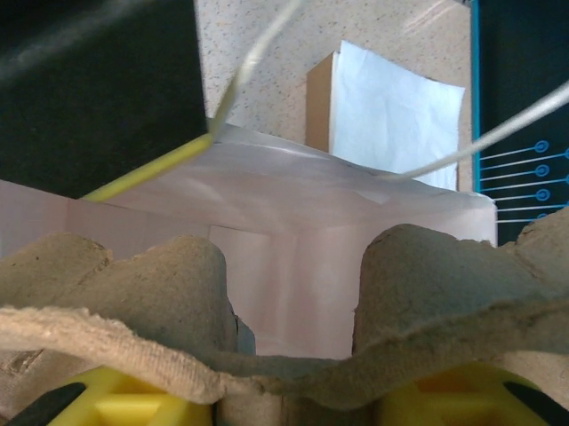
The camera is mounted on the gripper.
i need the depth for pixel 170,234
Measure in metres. 0.332 metres
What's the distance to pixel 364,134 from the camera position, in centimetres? 39.8 centimetres
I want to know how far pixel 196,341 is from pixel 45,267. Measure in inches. 1.3 inches
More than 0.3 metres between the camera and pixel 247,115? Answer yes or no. Yes
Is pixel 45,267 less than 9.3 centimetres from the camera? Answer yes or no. Yes
